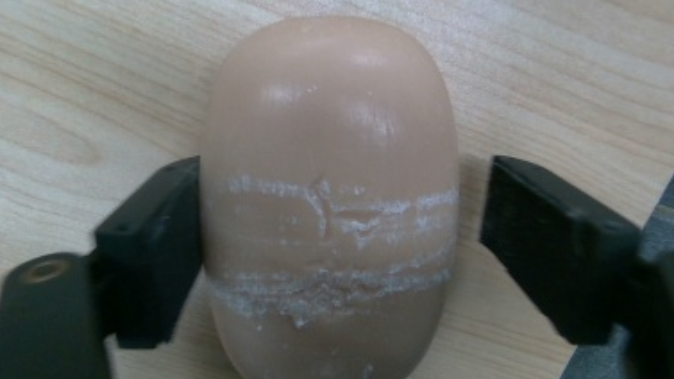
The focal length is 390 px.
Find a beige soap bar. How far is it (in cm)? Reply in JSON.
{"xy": [328, 195], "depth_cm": 7.1}
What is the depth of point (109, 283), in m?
0.061
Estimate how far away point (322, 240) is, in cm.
7.2
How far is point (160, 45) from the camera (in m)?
0.093
